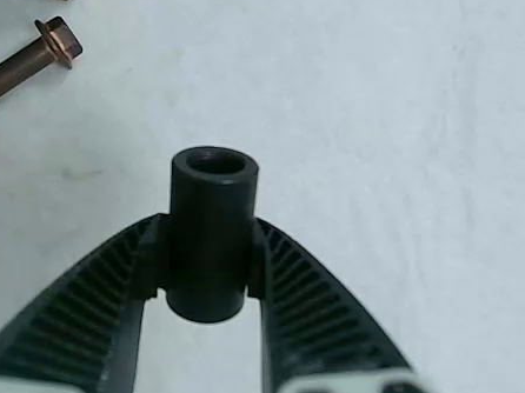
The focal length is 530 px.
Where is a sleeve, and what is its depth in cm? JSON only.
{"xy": [212, 193], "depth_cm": 11.6}
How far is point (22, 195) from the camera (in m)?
0.192
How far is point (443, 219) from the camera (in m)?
0.201
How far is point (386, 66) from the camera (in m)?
0.214
